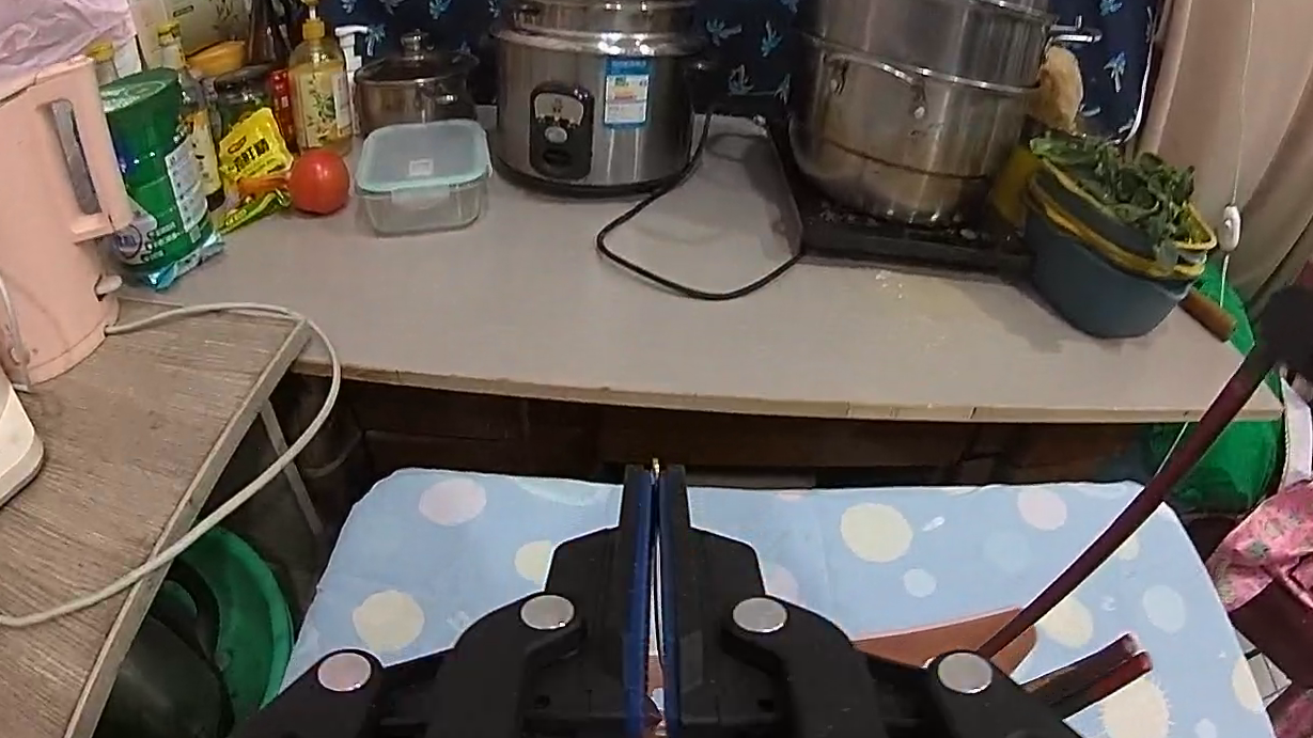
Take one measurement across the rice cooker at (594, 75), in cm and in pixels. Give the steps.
True size ≈ 22.1 cm
Opposite edges: (495, 74), (692, 76)
Size in pixels = √((692 - 495)² + (76 - 74)²) = 197 px
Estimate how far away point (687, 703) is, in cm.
6.6
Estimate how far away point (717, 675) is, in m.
0.07
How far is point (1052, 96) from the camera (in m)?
0.68
